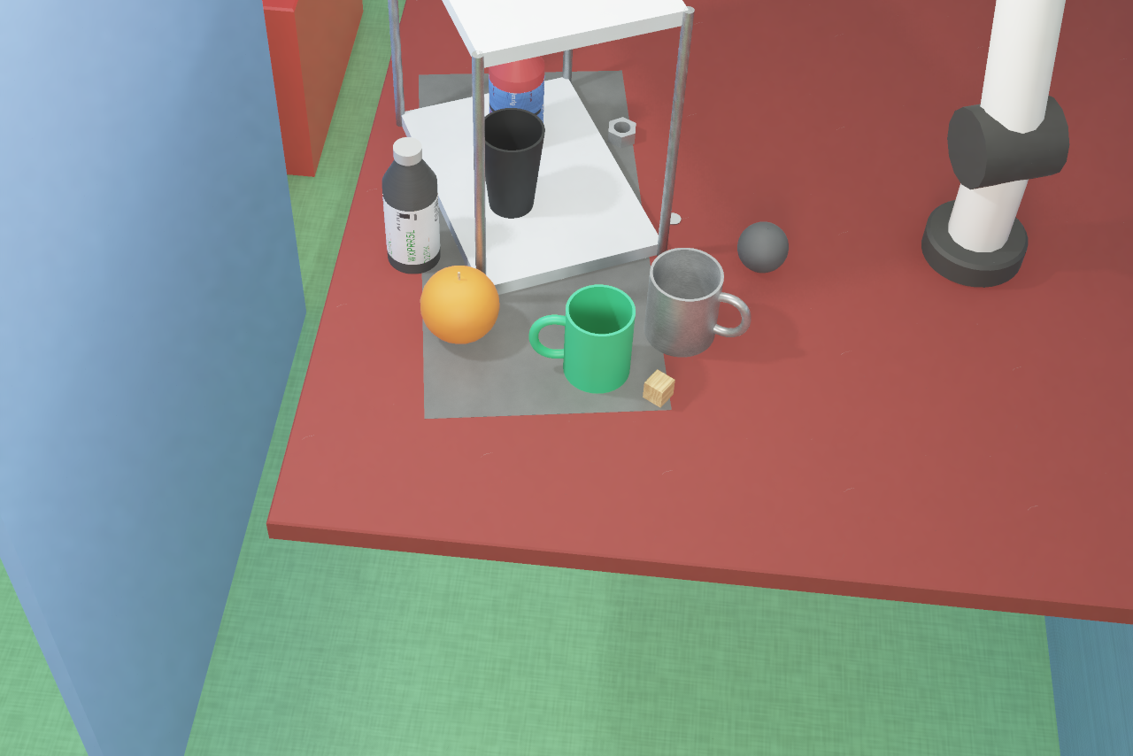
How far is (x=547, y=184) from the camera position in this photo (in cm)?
180.6

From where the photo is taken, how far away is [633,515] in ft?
5.034

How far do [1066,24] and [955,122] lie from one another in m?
0.510

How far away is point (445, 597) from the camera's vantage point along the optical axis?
250.0 cm

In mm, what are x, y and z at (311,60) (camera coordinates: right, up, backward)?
(-485, 602, -2975)

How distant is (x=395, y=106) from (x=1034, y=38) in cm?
74.0

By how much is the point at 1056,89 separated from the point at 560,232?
27.10 inches

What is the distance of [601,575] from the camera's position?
253.5cm

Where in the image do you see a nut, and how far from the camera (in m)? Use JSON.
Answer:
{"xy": [621, 132], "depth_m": 1.894}

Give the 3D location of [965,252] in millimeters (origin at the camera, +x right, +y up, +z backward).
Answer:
(441, 138, -1732)

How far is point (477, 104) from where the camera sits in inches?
58.82

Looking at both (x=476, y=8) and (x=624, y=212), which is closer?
(x=476, y=8)

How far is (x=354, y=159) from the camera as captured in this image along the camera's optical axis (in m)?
3.148

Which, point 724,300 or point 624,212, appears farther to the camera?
point 624,212

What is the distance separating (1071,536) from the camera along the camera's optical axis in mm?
1535

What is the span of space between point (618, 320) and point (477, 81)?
0.305 m

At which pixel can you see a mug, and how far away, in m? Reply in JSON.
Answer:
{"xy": [592, 351], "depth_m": 1.581}

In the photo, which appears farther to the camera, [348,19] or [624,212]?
[348,19]

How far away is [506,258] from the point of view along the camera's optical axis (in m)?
1.729
